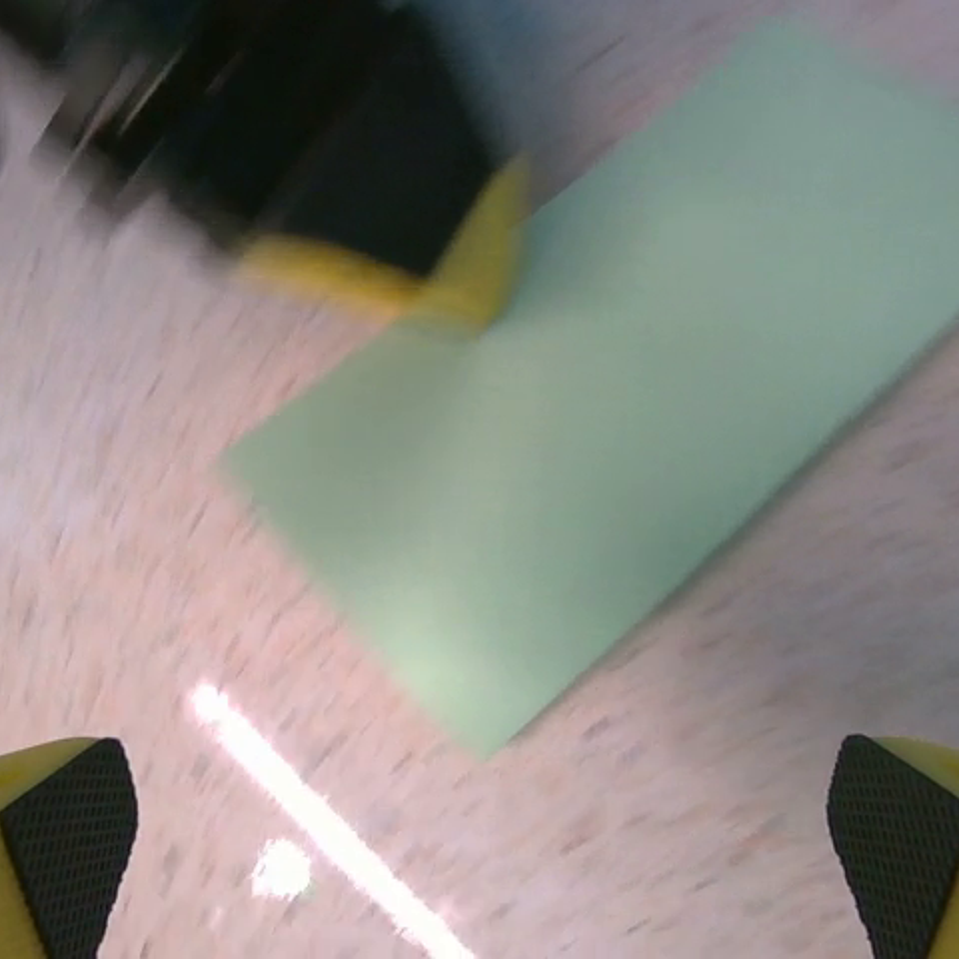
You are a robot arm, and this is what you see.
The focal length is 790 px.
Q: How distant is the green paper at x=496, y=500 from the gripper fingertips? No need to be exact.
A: 5 in
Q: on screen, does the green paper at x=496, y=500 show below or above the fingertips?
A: above
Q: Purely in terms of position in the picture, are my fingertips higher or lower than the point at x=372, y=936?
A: higher
